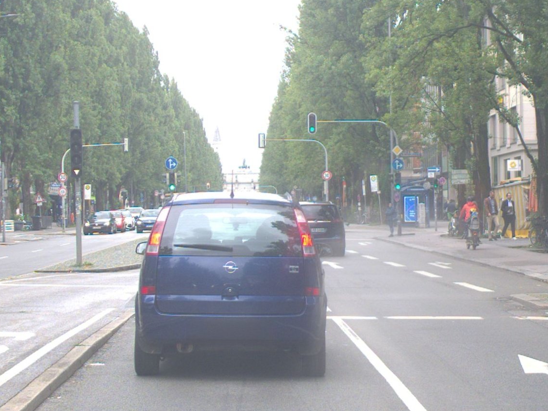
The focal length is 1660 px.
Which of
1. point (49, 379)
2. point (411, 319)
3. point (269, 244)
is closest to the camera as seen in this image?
point (49, 379)

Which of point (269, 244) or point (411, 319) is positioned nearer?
point (269, 244)

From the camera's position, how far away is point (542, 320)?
71.3ft

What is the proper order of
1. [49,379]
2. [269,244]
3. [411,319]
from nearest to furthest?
[49,379] → [269,244] → [411,319]

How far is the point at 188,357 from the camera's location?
14198 millimetres

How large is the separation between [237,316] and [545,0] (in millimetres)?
34100

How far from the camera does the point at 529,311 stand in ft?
77.2

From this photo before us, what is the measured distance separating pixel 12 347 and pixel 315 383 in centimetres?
363

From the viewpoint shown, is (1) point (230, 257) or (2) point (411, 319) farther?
(2) point (411, 319)

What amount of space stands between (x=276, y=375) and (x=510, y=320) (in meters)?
7.95

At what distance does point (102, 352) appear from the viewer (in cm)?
1593

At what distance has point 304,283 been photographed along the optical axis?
13.7 metres

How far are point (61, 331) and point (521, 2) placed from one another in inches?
1506

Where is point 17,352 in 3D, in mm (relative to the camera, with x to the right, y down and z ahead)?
(-2450, 1394, 15819)

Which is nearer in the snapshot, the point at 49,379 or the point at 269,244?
the point at 49,379

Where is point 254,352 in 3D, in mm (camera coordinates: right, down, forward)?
(-165, 1256, 14217)

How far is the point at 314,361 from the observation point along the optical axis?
14.2 m

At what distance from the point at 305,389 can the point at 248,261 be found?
1.15m

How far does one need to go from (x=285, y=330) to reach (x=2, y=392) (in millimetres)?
2479

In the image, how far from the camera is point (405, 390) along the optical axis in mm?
13605

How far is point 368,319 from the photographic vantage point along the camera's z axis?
21.9 meters

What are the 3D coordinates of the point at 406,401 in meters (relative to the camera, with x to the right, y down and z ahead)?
(1.03, 1.51, 12.90)

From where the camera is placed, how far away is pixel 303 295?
13713mm
